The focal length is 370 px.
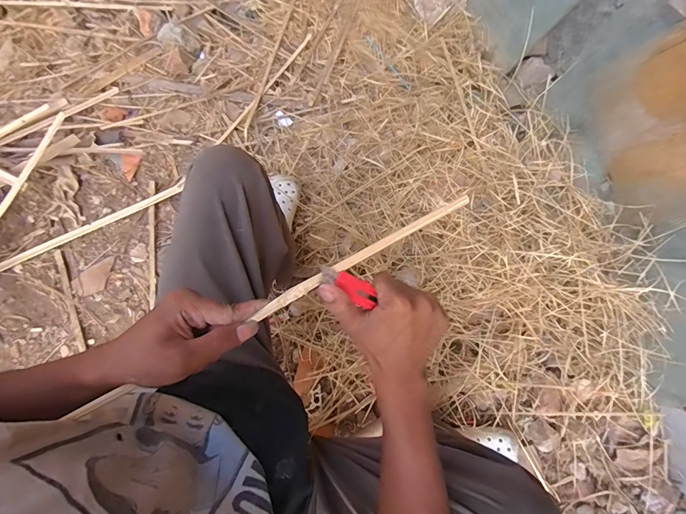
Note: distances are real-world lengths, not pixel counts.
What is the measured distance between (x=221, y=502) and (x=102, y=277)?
0.735 meters

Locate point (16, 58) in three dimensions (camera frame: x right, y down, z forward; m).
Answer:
(-0.887, -0.539, 1.014)

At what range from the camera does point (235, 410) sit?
45.8cm

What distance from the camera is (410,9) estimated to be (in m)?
1.101

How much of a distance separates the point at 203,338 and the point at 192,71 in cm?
97.4

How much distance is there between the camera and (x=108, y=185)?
993 mm

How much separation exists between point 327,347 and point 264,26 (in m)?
0.923

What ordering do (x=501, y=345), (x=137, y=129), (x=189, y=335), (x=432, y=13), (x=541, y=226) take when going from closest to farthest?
1. (x=189, y=335)
2. (x=501, y=345)
3. (x=541, y=226)
4. (x=137, y=129)
5. (x=432, y=13)

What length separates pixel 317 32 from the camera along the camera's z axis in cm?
107.9

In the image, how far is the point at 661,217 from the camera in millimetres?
838

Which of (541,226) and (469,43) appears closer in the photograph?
(541,226)

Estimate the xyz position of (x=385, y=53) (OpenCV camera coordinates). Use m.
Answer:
(0.119, -0.573, 1.051)

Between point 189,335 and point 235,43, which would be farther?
point 235,43

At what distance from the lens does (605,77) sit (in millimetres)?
874

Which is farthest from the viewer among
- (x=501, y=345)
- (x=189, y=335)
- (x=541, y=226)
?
(x=541, y=226)

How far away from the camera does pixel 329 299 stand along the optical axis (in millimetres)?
326

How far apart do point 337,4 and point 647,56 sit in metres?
0.794

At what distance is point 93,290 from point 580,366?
115.0cm

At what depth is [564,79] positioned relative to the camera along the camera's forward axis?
3.145 ft

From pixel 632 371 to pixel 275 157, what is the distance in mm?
972

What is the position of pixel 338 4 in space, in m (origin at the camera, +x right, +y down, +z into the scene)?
(-0.012, -0.743, 1.096)

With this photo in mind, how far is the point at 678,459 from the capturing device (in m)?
0.783

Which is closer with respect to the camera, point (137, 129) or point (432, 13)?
point (137, 129)
